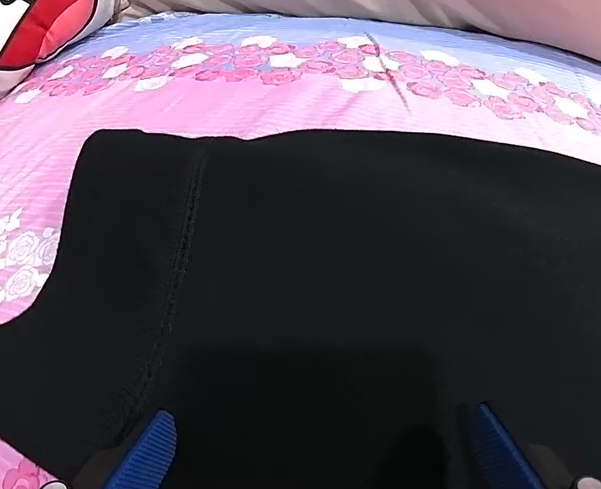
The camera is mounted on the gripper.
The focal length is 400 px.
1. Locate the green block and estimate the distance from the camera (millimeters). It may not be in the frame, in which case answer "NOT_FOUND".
NOT_FOUND
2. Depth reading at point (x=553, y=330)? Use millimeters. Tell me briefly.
About 163 mm from the camera.
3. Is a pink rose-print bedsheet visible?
yes
